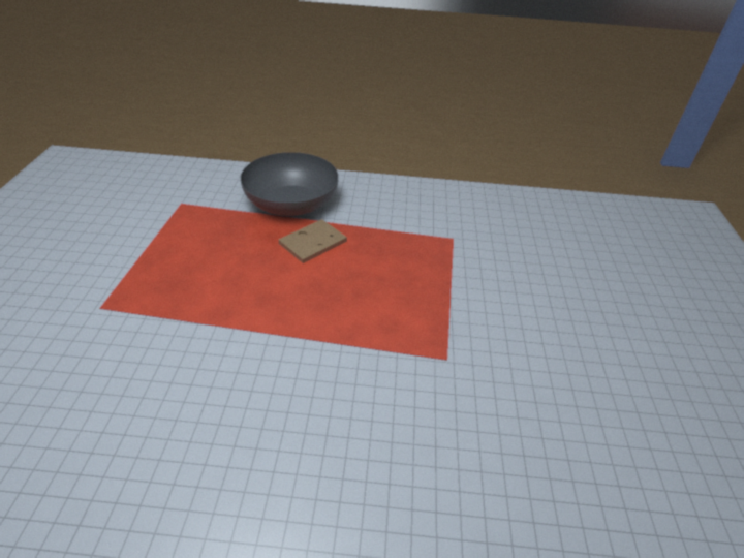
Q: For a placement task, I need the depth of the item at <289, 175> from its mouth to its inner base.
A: Approx. 6.7 centimeters.
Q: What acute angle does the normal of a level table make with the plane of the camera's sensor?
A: Approx. 42 deg.
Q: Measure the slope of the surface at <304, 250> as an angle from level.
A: Approx. 1 deg.
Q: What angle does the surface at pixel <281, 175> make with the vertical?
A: Approx. 49 deg.
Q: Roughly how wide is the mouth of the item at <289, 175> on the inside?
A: Approx. 22.6 centimeters.
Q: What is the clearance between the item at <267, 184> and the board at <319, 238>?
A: Approx. 2.6 centimeters.
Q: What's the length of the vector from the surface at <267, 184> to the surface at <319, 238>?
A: Approx. 25.7 centimeters.
